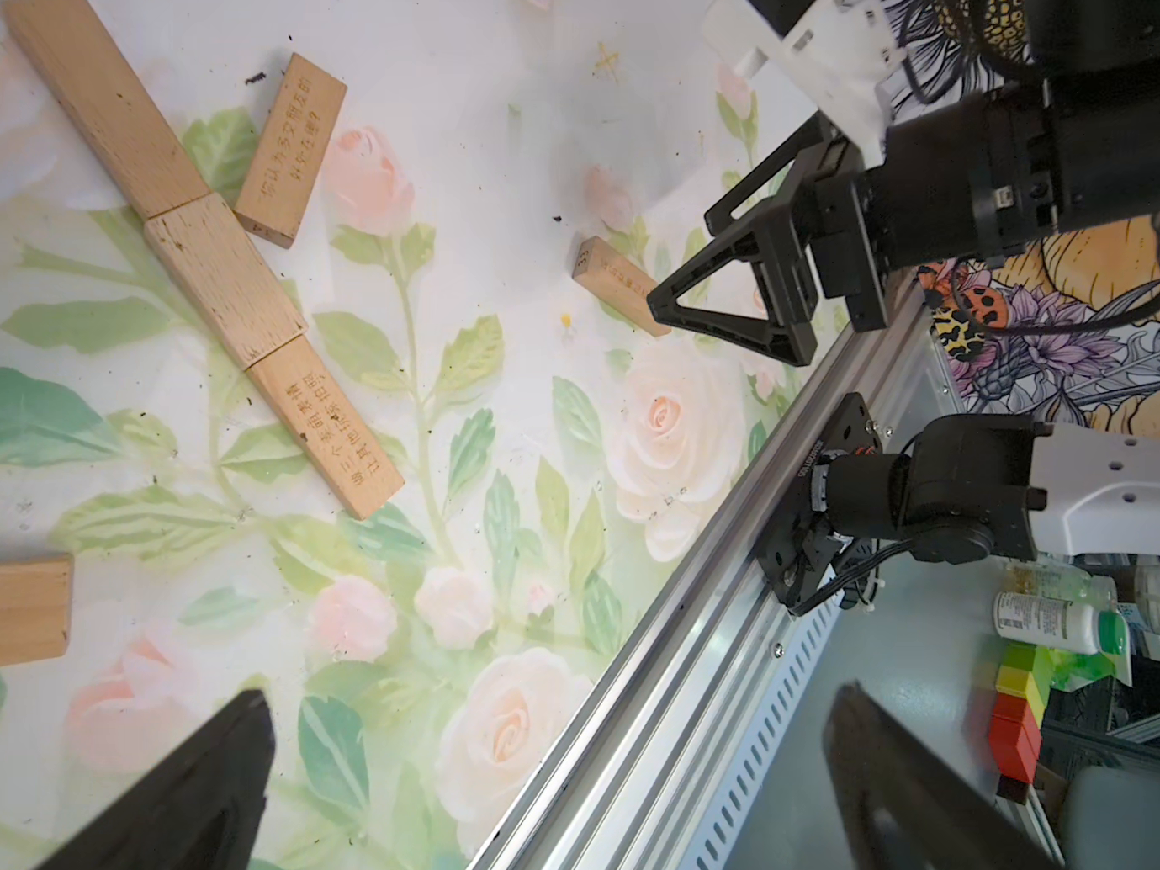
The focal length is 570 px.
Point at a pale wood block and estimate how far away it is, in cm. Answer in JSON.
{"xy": [296, 383], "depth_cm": 23.2}
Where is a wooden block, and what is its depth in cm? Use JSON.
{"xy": [284, 169], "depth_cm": 23.8}
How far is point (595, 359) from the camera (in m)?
0.348
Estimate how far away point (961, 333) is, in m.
0.641
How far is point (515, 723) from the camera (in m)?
0.293
